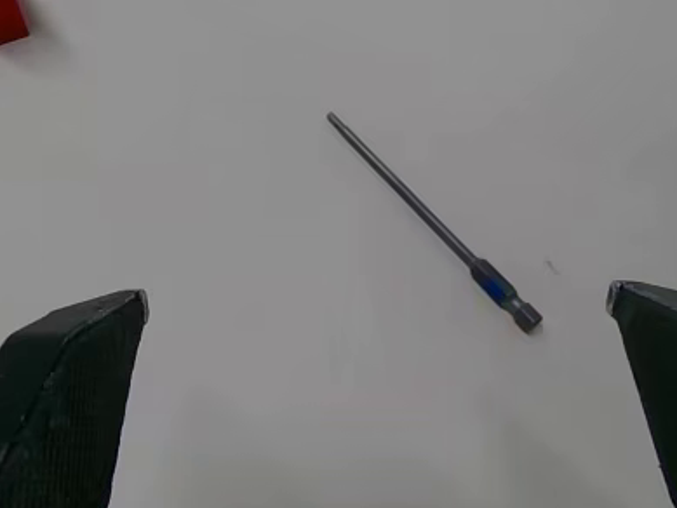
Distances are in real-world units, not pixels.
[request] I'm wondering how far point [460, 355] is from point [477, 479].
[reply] Roughly 4.1 centimeters
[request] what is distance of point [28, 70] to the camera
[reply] Roughly 23.6 centimeters
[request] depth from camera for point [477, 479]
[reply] Roughly 17.8 centimeters
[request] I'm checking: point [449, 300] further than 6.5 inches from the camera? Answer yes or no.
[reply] Yes
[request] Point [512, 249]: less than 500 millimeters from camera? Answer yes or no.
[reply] Yes
